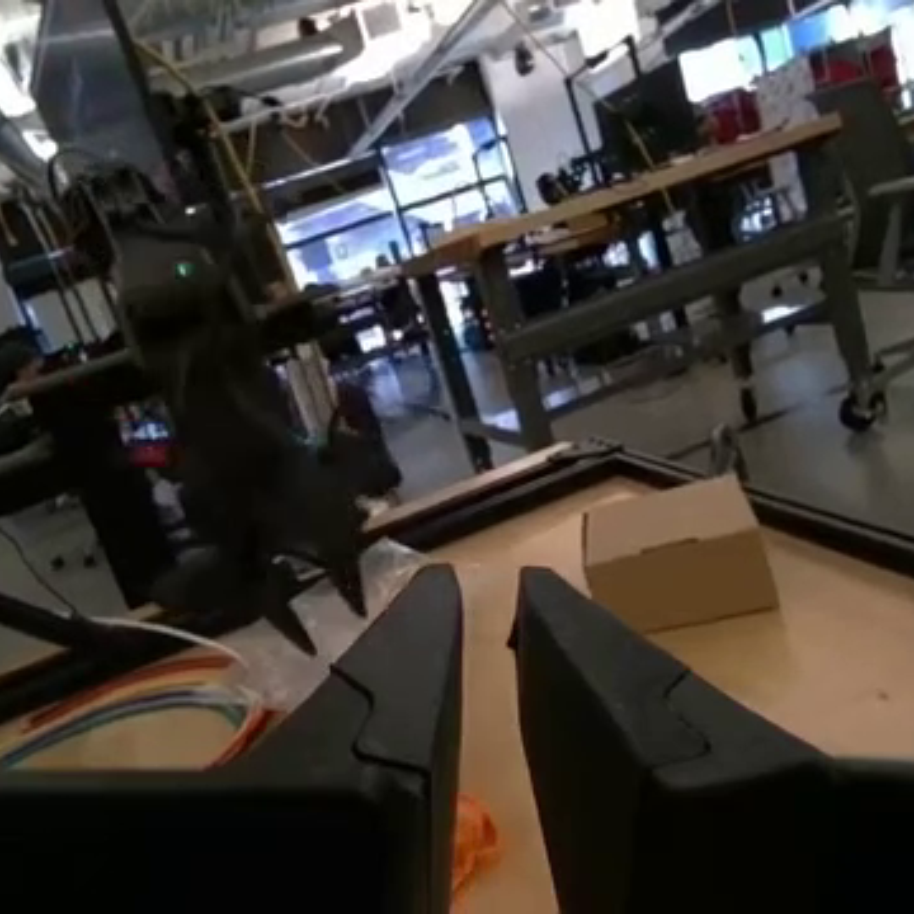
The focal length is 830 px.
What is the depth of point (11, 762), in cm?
62.1
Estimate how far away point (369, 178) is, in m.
5.36
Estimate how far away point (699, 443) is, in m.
3.23
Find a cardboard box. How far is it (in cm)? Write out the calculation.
Position in the image: (674, 549)
Edges: (587, 581), (760, 539)
Span in the image = √((760 − 587)² + (581 − 539)²) = 178 px
Actual span ≈ 10.2 cm
Depth = focal length × actual span ÷ span in the image = 830 × 10.2 ÷ 178 = 47.6 cm
